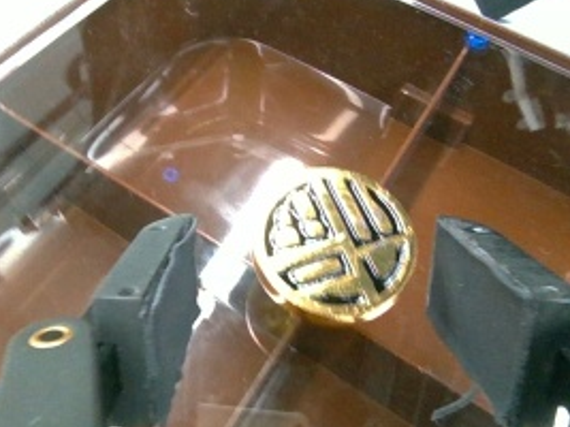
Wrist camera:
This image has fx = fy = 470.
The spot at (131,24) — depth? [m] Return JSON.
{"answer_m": 0.202}
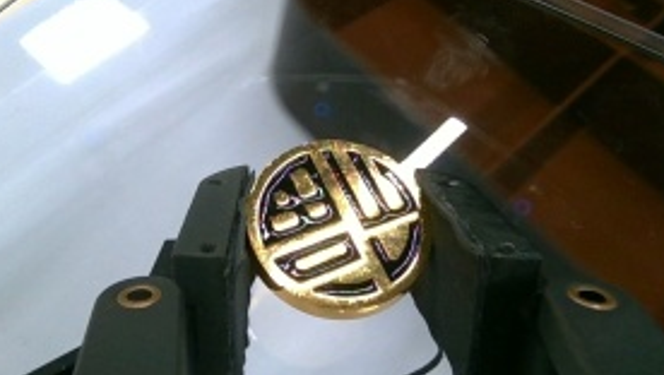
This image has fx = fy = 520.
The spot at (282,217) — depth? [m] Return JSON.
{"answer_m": 0.094}
